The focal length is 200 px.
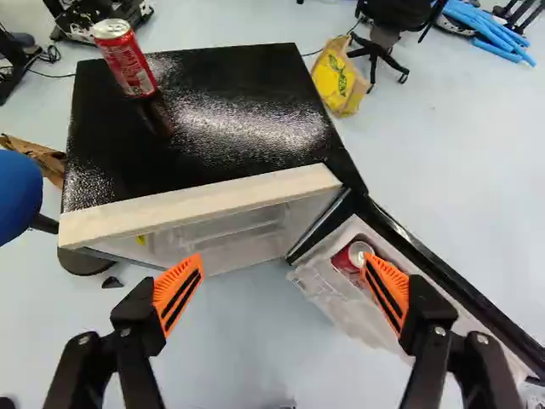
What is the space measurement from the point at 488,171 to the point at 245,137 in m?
1.969

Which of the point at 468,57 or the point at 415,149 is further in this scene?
the point at 468,57

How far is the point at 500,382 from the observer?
8.0 centimetres

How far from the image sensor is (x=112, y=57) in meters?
0.306

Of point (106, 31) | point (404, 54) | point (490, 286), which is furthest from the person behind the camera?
point (404, 54)

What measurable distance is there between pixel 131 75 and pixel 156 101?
0.169ft

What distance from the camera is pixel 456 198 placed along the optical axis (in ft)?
4.493

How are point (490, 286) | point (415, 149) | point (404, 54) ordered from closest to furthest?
point (490, 286), point (415, 149), point (404, 54)

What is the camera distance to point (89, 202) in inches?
11.73

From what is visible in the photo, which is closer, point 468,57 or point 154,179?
point 154,179

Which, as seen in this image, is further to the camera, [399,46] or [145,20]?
[399,46]

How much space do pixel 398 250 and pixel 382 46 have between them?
1969mm

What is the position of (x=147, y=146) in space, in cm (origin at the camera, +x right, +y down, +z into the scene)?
(-22.8, -11.4, 34.3)

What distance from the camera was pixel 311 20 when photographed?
1.943m

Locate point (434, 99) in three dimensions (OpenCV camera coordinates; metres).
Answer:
(1.310, -0.987, 1.720)

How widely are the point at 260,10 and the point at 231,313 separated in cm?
260.3

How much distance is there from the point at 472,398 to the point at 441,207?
1577 millimetres

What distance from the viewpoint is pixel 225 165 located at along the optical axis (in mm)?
346

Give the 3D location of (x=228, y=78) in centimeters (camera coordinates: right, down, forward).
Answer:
(-11.1, -28.3, 42.2)

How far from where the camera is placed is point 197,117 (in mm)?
376

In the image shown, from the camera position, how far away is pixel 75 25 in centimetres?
138.4

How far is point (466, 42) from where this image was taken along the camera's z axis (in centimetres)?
215.2

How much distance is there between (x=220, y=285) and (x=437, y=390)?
40.55 inches
